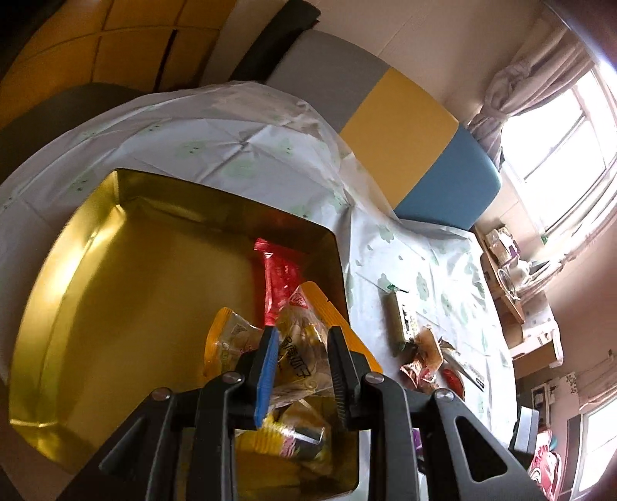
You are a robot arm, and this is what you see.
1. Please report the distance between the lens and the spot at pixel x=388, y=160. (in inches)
32.5 inches.
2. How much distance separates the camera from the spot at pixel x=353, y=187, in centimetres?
78.9 centimetres.
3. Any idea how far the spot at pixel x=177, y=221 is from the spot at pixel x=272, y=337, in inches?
8.0 inches.
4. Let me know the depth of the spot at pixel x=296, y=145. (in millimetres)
493 millimetres.
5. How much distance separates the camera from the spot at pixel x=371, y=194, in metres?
0.874 metres.
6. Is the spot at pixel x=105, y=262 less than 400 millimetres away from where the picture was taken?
Yes.
